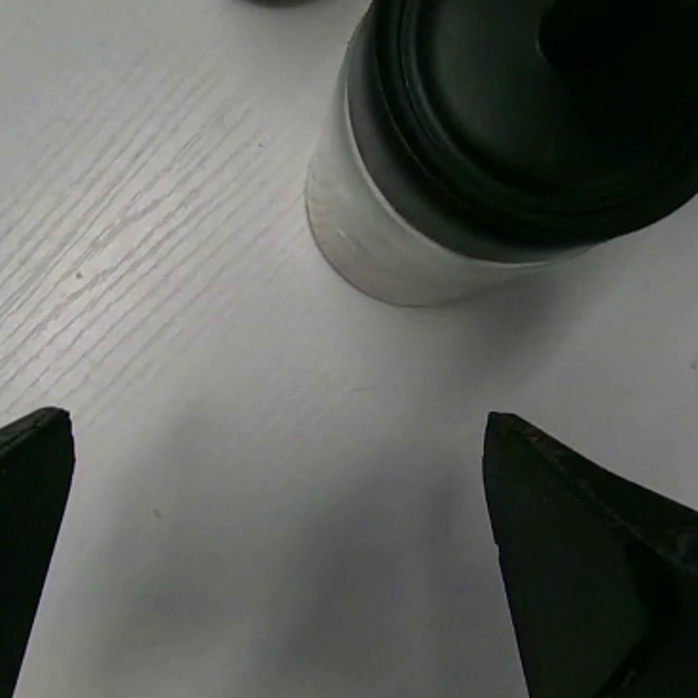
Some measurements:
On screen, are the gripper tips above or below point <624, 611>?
In the image, the gripper tips are above point <624, 611>.
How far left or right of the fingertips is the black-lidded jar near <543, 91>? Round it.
Looks like 4 centimetres to the right.
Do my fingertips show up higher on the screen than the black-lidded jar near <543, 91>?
No.
